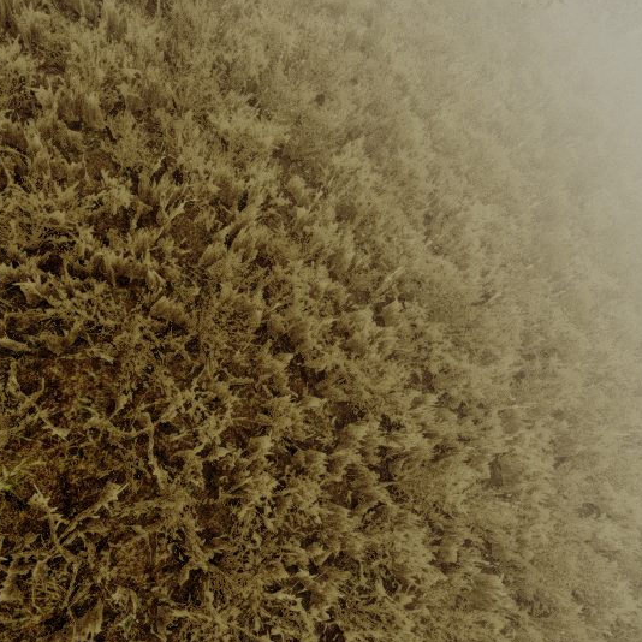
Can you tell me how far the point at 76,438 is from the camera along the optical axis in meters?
2.56

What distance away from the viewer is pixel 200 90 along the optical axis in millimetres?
3740

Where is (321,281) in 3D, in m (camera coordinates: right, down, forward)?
(0.00, -0.37, 3.77)

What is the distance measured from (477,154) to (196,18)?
174 inches

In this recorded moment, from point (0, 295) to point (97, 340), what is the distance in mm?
683

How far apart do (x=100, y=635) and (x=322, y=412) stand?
2.22 m

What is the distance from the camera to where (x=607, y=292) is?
7.80 meters

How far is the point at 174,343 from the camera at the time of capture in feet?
9.91

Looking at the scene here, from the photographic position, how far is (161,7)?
444 centimetres

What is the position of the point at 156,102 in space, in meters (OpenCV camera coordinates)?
(-1.60, -2.11, 3.81)

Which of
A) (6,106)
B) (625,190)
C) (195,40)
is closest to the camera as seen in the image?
(6,106)

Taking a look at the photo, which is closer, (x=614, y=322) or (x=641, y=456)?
(x=641, y=456)

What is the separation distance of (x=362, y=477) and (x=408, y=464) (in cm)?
55

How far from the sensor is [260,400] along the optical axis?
3.37 meters

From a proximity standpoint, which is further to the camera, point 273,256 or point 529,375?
point 529,375

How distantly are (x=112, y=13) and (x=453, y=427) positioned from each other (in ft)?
17.3

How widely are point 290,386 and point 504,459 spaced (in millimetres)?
2924

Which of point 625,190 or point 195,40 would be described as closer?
point 195,40

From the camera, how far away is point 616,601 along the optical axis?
14.6 feet

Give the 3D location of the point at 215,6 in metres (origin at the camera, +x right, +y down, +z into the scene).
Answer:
(-1.21, -3.57, 4.55)

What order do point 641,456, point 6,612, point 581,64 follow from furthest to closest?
1. point 581,64
2. point 641,456
3. point 6,612

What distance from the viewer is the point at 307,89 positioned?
475 cm

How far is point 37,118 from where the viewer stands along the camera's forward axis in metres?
3.11
